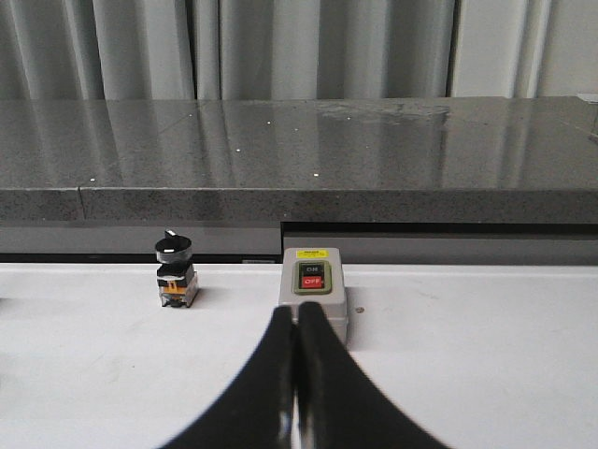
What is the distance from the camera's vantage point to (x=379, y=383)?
367 millimetres

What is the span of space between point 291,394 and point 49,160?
2.097 feet

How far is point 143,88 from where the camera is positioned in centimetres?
109.8

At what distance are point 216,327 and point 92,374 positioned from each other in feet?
0.360

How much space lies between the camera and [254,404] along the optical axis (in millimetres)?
71

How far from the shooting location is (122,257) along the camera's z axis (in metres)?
0.558

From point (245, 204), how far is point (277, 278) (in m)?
0.090

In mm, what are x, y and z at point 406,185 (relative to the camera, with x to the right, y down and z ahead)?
(123, -31, 510)

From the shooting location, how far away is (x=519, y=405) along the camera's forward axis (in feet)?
1.123

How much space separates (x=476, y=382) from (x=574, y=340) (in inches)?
4.42

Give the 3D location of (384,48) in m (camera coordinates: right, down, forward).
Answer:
(0.196, -0.366, 1.025)

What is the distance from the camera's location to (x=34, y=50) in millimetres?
1061

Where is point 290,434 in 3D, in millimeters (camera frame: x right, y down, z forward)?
(-1, 30, 62)

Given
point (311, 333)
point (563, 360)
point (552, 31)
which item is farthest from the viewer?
point (552, 31)

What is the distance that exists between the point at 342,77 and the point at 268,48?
0.611ft

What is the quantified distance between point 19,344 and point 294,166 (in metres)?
0.345

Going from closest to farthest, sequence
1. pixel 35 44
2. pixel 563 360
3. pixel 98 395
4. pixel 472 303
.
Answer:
pixel 98 395 → pixel 563 360 → pixel 472 303 → pixel 35 44

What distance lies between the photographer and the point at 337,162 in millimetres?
600

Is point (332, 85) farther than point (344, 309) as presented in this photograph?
Yes

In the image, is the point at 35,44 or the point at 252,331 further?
the point at 35,44

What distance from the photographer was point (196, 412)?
13.53 inches

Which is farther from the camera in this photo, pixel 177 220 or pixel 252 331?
pixel 177 220

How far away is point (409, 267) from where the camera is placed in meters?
0.533
